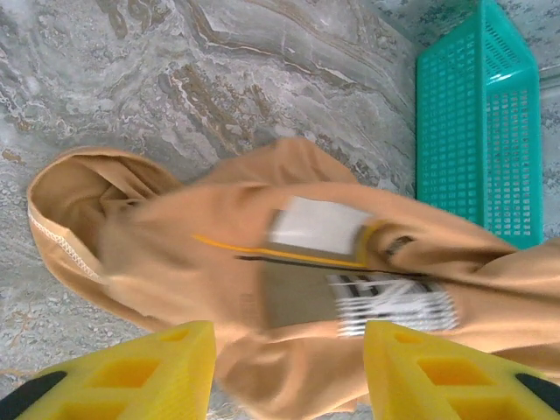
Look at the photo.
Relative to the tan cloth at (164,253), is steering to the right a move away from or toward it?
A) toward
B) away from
B) away from
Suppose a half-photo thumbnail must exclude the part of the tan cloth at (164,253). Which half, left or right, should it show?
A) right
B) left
A) right
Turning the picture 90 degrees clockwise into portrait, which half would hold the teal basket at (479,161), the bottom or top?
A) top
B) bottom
B) bottom
